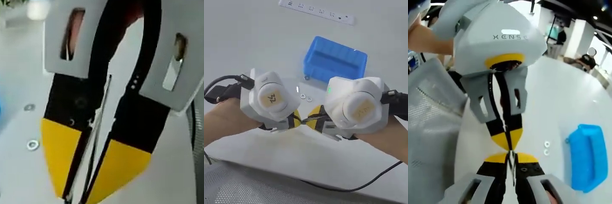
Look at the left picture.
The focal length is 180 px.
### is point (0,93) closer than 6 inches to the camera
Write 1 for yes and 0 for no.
0

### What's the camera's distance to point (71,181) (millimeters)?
The camera is separated from point (71,181) by 90 millimeters.

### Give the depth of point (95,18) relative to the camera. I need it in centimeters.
Point (95,18) has a depth from the camera of 7.7 centimeters.

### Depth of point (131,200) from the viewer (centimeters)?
The depth of point (131,200) is 15.5 centimeters.

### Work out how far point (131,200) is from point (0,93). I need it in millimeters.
Measured in 3D, the distance from point (131,200) to point (0,93) is 253 millimeters.

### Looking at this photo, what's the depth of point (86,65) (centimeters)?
Point (86,65) sits 8.0 centimeters from the camera.

